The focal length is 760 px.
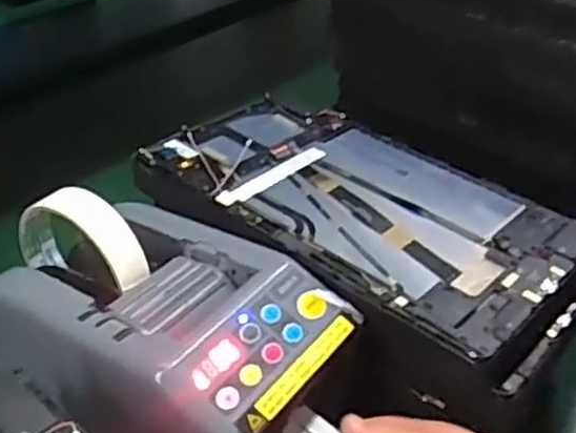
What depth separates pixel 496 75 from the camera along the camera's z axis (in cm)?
58.8

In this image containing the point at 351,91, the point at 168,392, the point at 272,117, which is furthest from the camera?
the point at 351,91

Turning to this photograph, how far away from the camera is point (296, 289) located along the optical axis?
0.382 m

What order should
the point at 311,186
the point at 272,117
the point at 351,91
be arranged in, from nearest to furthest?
the point at 311,186 → the point at 272,117 → the point at 351,91

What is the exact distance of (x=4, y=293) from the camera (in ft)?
1.256

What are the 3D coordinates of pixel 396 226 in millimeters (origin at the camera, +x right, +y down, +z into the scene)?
(61, 5, 431)

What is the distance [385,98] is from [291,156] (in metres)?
0.205

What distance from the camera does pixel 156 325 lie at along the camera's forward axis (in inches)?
14.42

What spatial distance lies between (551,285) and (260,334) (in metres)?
0.153

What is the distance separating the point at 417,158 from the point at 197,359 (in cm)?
22.8

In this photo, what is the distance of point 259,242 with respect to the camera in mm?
404

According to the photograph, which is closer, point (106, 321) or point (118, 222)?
point (106, 321)

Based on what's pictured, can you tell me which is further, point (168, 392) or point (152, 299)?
point (152, 299)

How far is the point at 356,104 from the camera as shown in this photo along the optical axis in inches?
27.16

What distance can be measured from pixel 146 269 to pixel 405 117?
1.090 feet

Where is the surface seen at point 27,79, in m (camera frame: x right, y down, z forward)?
(-0.763, -0.402, 2.171)

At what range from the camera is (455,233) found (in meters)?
0.434

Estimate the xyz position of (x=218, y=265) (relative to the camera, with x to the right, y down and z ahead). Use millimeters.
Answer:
(-37, 26, 403)

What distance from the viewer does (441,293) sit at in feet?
1.253

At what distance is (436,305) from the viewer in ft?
1.227

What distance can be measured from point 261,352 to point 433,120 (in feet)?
1.125

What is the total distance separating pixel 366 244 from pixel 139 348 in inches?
5.47

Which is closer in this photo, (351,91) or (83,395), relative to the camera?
(83,395)
